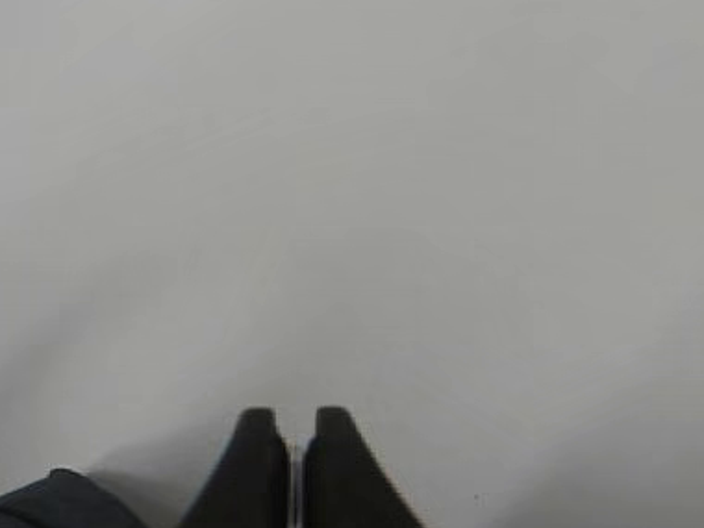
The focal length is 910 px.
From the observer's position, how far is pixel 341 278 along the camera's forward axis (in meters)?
0.270

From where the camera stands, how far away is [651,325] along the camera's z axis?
250mm

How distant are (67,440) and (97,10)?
0.149m

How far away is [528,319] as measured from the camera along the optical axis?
25.6cm

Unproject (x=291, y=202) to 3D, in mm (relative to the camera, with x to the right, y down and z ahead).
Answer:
(-19, -19, 280)

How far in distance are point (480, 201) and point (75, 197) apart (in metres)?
0.130

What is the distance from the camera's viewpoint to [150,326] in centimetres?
27.4

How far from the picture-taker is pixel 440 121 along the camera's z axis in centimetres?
28.0

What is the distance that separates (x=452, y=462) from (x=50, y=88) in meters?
0.183

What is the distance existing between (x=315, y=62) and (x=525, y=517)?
6.03 inches

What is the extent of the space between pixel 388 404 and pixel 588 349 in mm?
56

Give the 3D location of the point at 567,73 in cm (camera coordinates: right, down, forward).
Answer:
(6.4, -5.7, 27.7)

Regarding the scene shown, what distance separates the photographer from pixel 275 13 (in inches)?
11.92

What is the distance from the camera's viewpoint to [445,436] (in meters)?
0.250

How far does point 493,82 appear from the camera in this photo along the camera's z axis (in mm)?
281

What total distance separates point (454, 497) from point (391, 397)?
0.105ft

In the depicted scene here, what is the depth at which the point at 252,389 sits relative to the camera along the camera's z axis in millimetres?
264

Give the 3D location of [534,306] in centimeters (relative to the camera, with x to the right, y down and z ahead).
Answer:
(5.1, 1.2, 25.7)
